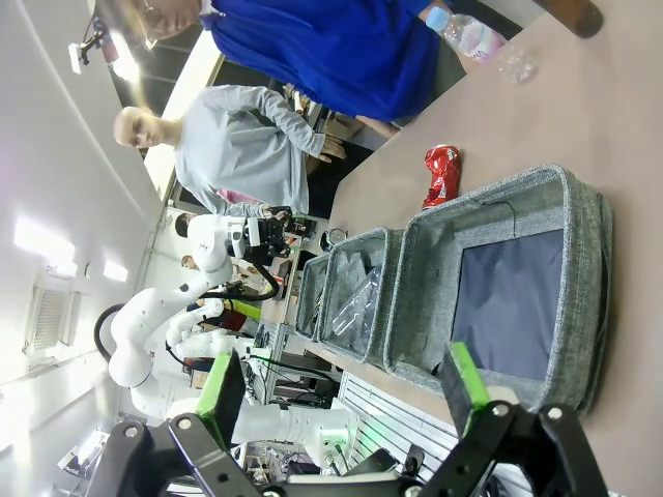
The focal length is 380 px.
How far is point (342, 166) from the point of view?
1348mm

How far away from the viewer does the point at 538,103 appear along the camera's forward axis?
1.387ft

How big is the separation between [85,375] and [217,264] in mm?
3379

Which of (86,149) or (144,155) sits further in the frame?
(144,155)

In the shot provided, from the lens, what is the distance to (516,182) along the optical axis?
0.334 metres

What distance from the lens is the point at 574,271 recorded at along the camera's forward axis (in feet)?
0.809

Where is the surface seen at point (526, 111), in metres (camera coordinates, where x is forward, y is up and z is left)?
(0.445, 0.203, -0.272)

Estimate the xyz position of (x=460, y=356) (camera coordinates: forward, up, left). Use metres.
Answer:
(0.141, -0.041, -0.052)

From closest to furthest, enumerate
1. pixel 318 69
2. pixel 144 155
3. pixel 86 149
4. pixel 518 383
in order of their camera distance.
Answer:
1. pixel 518 383
2. pixel 318 69
3. pixel 86 149
4. pixel 144 155

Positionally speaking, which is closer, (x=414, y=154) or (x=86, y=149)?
(x=414, y=154)

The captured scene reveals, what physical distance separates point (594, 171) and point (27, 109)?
8.833ft

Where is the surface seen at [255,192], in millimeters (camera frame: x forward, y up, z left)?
(1327, 234, 280)

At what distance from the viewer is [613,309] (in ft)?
0.887

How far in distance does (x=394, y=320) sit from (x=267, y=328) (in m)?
2.297

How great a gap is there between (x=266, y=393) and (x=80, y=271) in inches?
86.61

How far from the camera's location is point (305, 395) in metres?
2.656

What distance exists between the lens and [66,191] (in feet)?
8.040

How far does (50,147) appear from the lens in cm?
205.2

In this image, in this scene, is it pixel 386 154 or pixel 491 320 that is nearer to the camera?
pixel 491 320

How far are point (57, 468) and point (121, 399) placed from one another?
193.8 centimetres

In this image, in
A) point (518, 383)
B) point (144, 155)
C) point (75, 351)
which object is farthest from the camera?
point (144, 155)

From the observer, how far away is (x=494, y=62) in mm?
436

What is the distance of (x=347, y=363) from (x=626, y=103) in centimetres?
76.9
